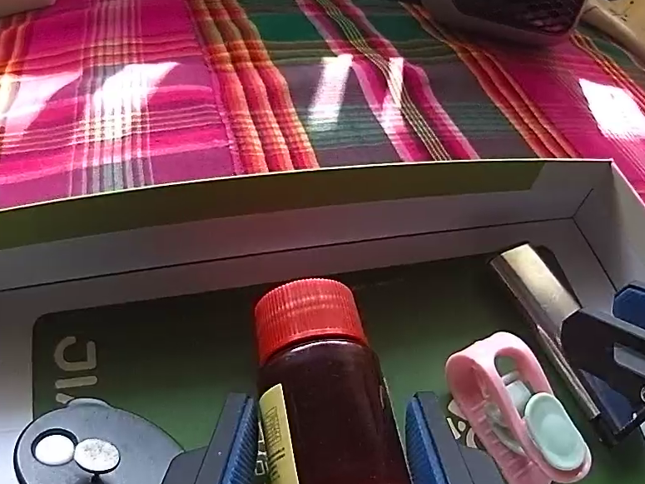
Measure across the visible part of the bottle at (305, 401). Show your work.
True size ≈ 2.9 cm
Opposite edges: (260, 411), (386, 386)
Size in pixels = sqrt((386 - 260)^2 + (411 - 386)^2) = 128 px
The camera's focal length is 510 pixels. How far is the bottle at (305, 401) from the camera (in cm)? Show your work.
Depth = focal length * true size / size in pixels = 510 * 2.9 / 128 = 11.6 cm
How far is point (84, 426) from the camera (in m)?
0.111
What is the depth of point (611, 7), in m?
0.409
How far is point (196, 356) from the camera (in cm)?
14.4
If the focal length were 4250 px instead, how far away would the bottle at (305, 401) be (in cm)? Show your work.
Depth = focal length * true size / size in pixels = 4250 * 2.9 / 128 = 96.3 cm
